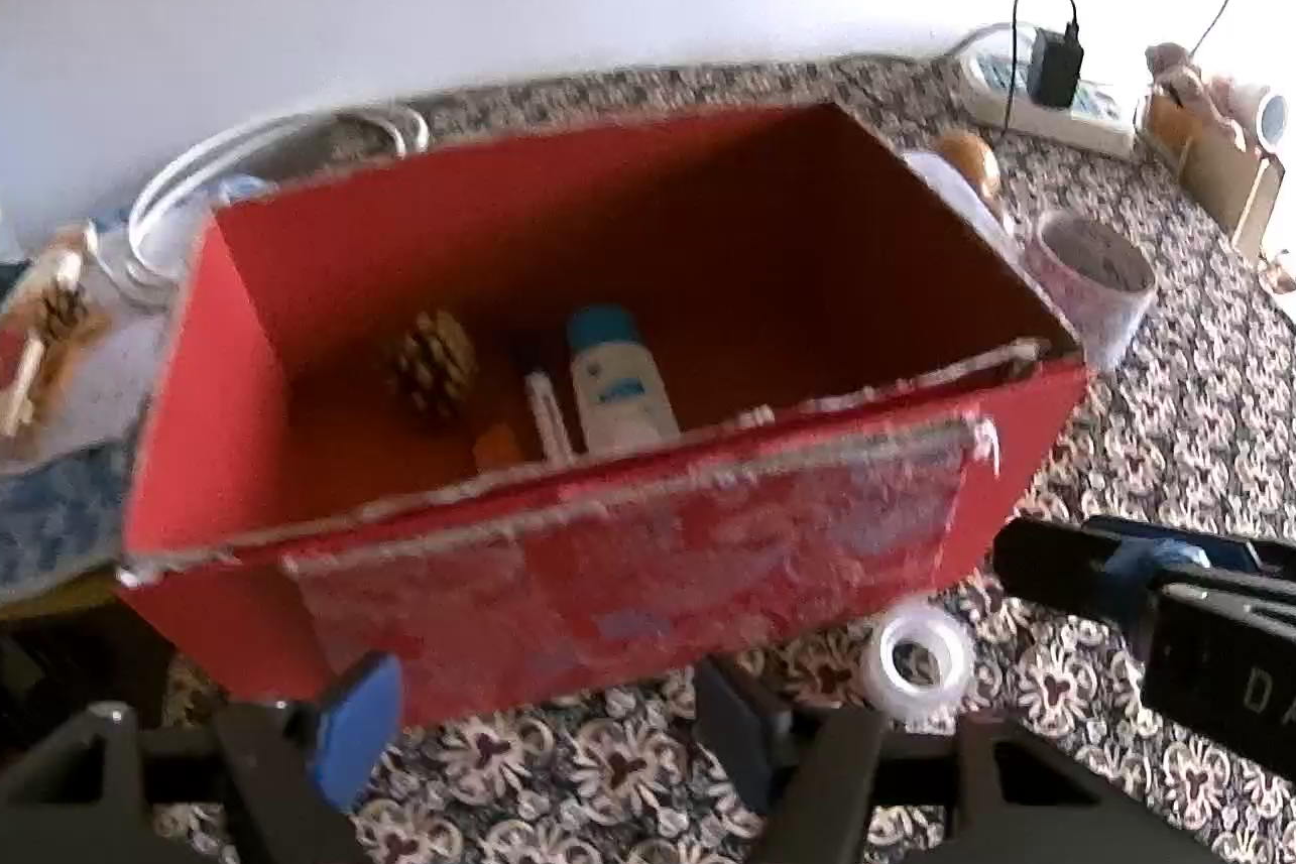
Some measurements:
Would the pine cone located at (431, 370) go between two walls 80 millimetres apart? yes
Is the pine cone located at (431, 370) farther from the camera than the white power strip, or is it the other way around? white power strip
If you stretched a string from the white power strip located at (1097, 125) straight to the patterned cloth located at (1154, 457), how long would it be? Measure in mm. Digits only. 357
